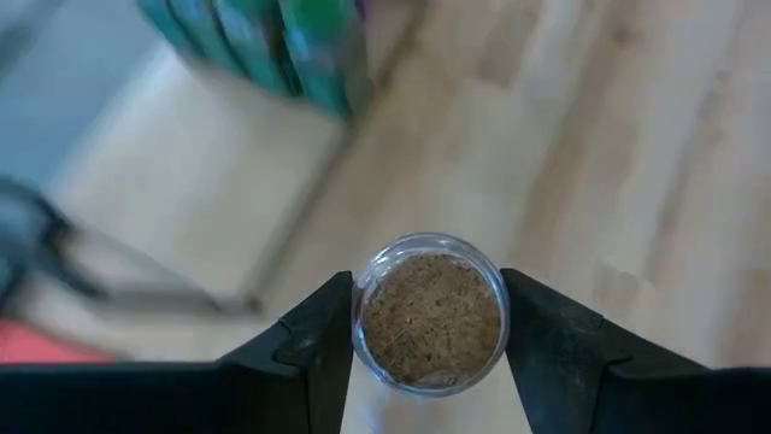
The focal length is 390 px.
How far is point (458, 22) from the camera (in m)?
0.397
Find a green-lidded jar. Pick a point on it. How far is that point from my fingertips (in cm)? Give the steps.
Where the fingertips would meet: pixel (424, 288), depth ≈ 11.0 cm
Green-lidded jar: pixel (322, 22), depth ≈ 23.9 cm
Forward = object depth - fingertip depth = 23.9 - 11.0 = 12.9 cm
Right of the fingertips ≈ -5.1 cm
Down from the fingertips ≈ -14.1 cm
Distance = √(forward² + right² + down²) = √(12.9² + (-5.1)² + (-14.1)²) = 19.8 cm
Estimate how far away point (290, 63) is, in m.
0.294
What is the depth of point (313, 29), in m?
0.245
